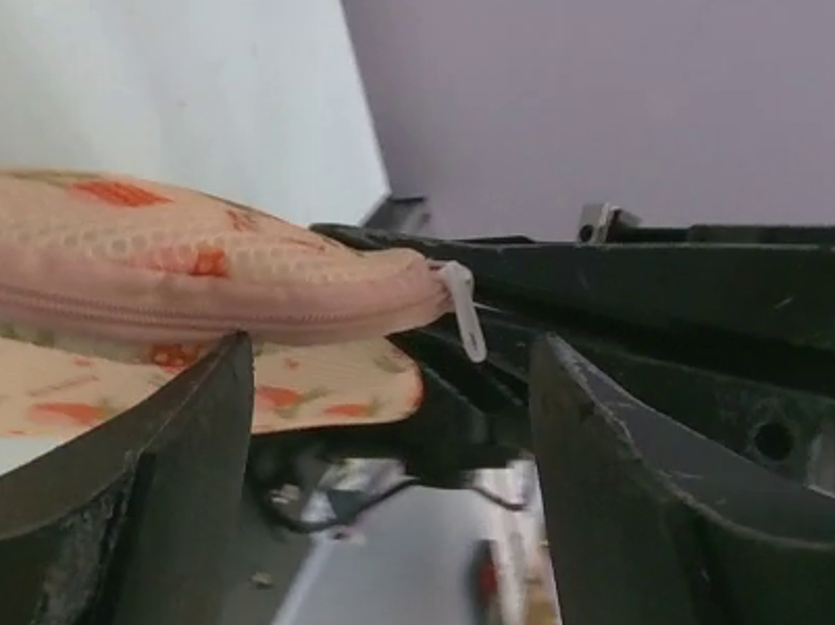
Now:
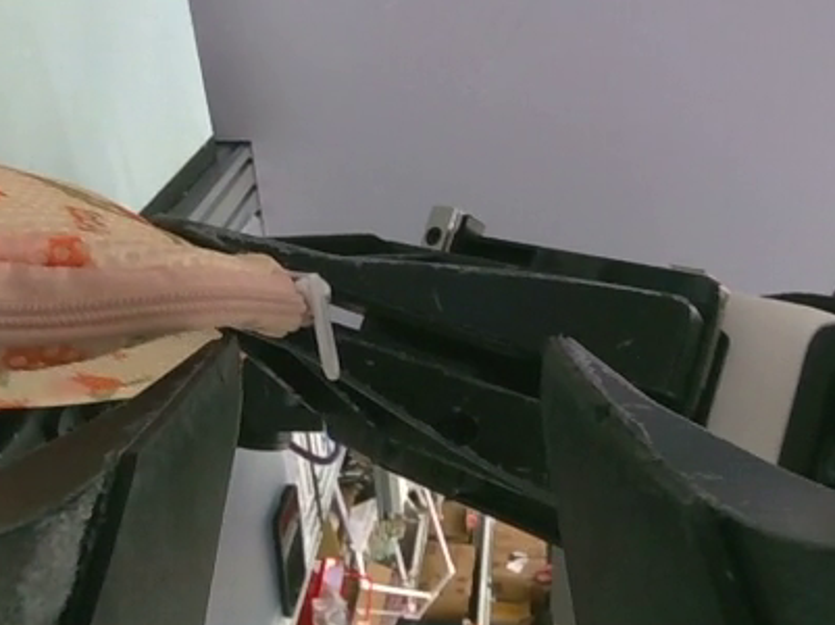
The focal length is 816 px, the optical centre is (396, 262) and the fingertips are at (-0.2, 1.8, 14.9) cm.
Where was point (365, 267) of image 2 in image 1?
[507, 253]
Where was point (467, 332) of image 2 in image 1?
[616, 301]
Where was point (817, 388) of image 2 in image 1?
out of view
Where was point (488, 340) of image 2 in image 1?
[638, 307]
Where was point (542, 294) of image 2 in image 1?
[689, 263]
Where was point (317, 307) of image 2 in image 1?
[457, 292]
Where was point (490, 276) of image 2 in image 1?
[633, 249]
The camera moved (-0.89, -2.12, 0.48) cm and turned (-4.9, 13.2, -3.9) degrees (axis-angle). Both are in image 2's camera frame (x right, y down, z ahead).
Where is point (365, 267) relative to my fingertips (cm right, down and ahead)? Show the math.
In image 1: (507, 253)
Lens distortion: small
Without the rotation = (507, 253) rotated by (4.9, -13.2, 3.9) degrees = (321, 184)
Shift in y = 184 - 267 = -83 px
Pixels from centre = 184 - 262 = -78 px
Depth = (focal length * move down - pixels from centre * move ahead) / shift = (816 * (-2.12) - (-78) * 0.48) / (-83) = (-1729.92 - (-37.44)) / (-83) = -1692.48 / (-83) = 20.4 cm
Right of the camera = (x - centre x) * depth / focal length = (365 - 396) * 20.4 / 816 = -0.8 cm
Down from the camera = (y - centre y) * depth / focal length = (267 - 262) * 20.4 / 816 = 0.1 cm
Offset = (right, down, depth) - fingertips = (-0.8, 0.1, 20.4) - (-0.2, 1.8, 14.9) = (-0.6, -1.7, 5.5) cm
Between the fingers? no
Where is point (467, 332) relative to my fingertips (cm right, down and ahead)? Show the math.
In image 1: (616, 301)
Lens distortion: small
Without the rotation = (616, 301) rotated by (4.9, -13.2, 3.9) degrees = (422, 239)
Shift in y = 239 - 332 = -93 px
Pixels from centre = 239 - 262 = -23 px
Depth = (focal length * move down - pixels from centre * move ahead) / shift = (816 * (-2.12) - (-23) * 0.48) / (-93) = (-1729.92 - (-11.04)) / (-93) = -1718.88 / (-93) = 18.5 cm
Right of the camera = (x - centre x) * depth / focal length = (467 - 396) * 18.5 / 816 = 1.6 cm
Down from the camera = (y - centre y) * depth / focal length = (332 - 262) * 18.5 / 816 = 1.6 cm
Offset = (right, down, depth) - fingertips = (1.6, 1.6, 18.5) - (-0.2, 1.8, 14.9) = (1.8, -0.2, 3.6) cm
Between the fingers? no
